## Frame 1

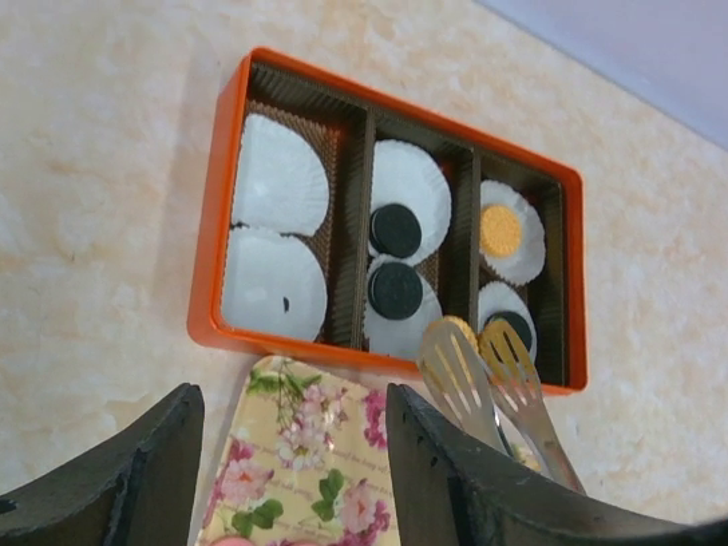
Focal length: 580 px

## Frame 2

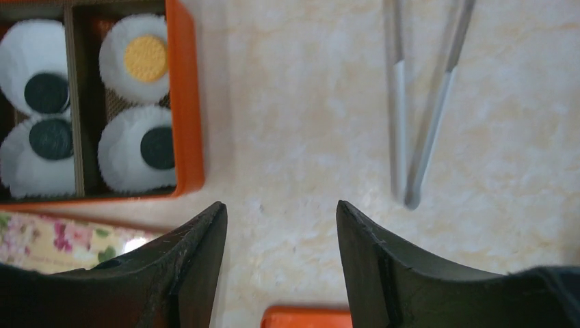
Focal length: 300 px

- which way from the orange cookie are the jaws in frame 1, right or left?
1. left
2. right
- 1
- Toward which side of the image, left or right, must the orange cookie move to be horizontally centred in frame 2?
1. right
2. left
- 1
